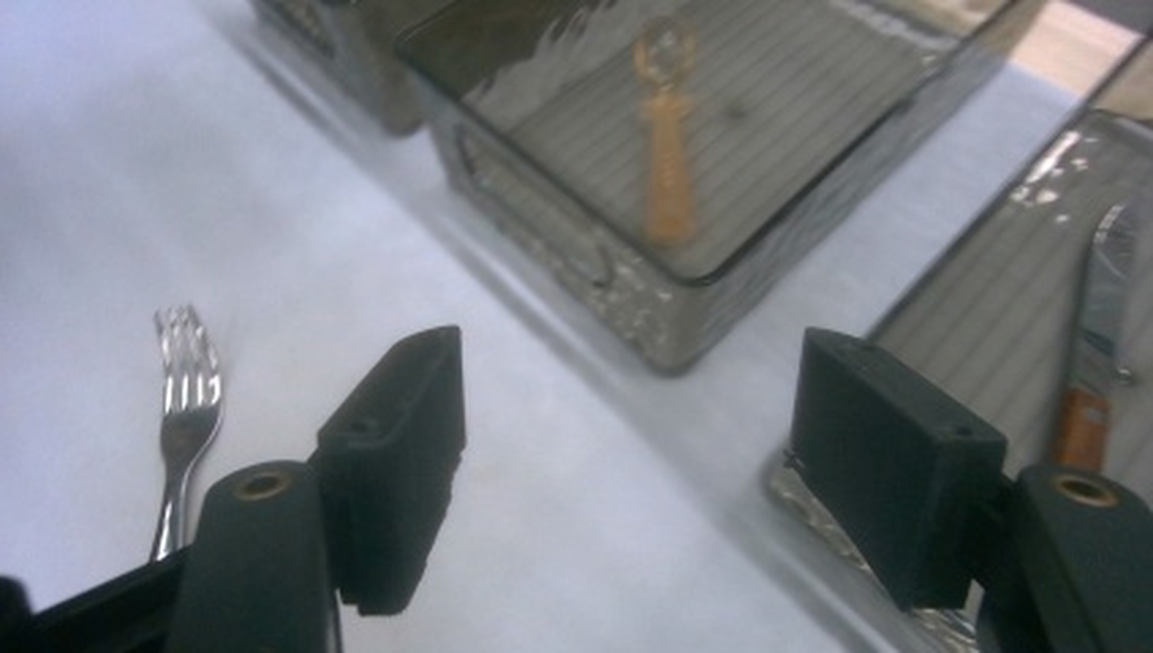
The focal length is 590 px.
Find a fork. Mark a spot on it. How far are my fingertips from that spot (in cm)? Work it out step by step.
Where the fingertips would meet: at (622, 361), depth ≈ 11.2 cm
Fork: at (194, 387), depth ≈ 24.5 cm
Ahead = object depth - fingertip depth = 24.5 - 11.2 = 13.3 cm
Right of the fingertips ≈ -16.8 cm
Down from the fingertips ≈ 1.9 cm
Total distance = √(ahead² + right² + down²) = √(13.3² + (-16.8)² + 1.9²) = 21.5 cm
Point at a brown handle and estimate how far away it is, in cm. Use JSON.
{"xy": [1078, 453], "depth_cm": 20.6}
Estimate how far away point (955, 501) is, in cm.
6.8
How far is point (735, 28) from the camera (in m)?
0.320
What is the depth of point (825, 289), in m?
0.250
